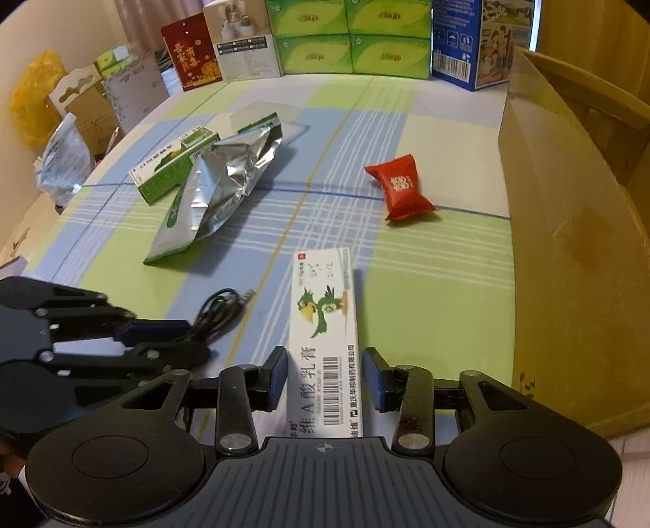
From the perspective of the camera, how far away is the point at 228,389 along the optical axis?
0.266 feet

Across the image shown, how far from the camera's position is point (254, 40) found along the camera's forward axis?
1.335 feet

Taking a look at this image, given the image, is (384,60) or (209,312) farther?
(384,60)

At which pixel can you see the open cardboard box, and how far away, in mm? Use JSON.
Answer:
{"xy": [569, 211], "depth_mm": 114}

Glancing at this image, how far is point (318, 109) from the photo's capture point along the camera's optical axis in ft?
1.22

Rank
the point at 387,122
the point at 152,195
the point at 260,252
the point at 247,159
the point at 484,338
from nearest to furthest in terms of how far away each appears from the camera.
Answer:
the point at 484,338
the point at 260,252
the point at 247,159
the point at 152,195
the point at 387,122

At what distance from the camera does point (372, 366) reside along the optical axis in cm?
11.6

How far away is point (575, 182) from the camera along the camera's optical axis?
10.6 cm

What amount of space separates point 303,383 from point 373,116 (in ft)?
1.12

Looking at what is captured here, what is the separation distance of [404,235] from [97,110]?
47.95 inches

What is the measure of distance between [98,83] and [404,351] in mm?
1243

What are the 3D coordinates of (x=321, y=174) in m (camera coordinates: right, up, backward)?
(-0.002, 0.107, -0.291)

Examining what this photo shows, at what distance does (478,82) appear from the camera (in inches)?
14.43

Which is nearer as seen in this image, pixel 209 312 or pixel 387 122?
pixel 209 312

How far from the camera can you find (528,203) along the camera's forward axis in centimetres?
18.1

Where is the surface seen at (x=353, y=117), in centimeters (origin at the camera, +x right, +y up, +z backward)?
(3.8, 21.2, -35.0)

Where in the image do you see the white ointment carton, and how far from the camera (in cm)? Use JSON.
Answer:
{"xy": [325, 325], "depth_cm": 16.1}

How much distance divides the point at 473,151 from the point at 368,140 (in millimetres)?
121

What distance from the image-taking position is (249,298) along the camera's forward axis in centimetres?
22.2
